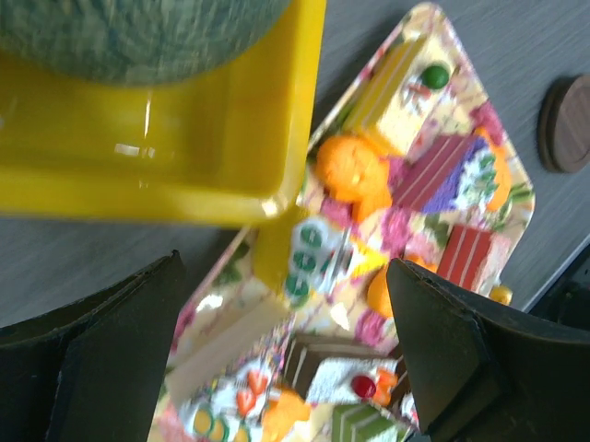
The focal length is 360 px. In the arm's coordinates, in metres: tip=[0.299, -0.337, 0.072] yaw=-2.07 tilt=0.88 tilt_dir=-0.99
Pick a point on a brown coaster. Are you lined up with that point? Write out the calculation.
Brown coaster: at (564, 117)
Going straight down, the gripper lands at: (238, 244)
Offset right in the picture ≈ 0.296 m
Offset up in the picture ≈ 0.088 m
Picture right, in the arm's axes = (cos(yaw), sin(yaw)) = (cos(-2.07), sin(-2.07)) = (-0.479, -0.878)
Picture up, in the arm's axes = (-sin(yaw), cos(yaw)) = (0.878, -0.479)
Move = offset right * picture right + offset up * picture up = 0.296 * (-0.479, -0.878) + 0.088 * (0.878, -0.479) = (-0.065, -0.302) m
Target = tip + move = (0.299, -0.337) + (-0.065, -0.302) = (0.234, -0.639) m
Distance to move = sqrt((-0.065)^2 + (-0.302)^2) = 0.309 m
Lined up (within 0.02 m)? 0.309 >= 0.02, so no
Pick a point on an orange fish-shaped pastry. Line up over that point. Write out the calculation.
Orange fish-shaped pastry: at (351, 170)
Going straight down, the gripper lands at: (238, 244)
Offset right in the picture ≈ 0.057 m
Offset up in the picture ≈ 0.039 m
Picture right, in the arm's axes = (cos(yaw), sin(yaw)) = (cos(-2.07), sin(-2.07)) = (-0.479, -0.878)
Picture up, in the arm's axes = (-sin(yaw), cos(yaw)) = (0.878, -0.479)
Move = offset right * picture right + offset up * picture up = 0.057 * (-0.479, -0.878) + 0.039 * (0.878, -0.479) = (0.007, -0.069) m
Target = tip + move = (0.299, -0.337) + (0.007, -0.069) = (0.306, -0.406) m
Distance to move = sqrt(0.007^2 + (-0.069)^2) = 0.069 m
Lined up to begin with (within 0.02 m)? 0.069 >= 0.02, so no
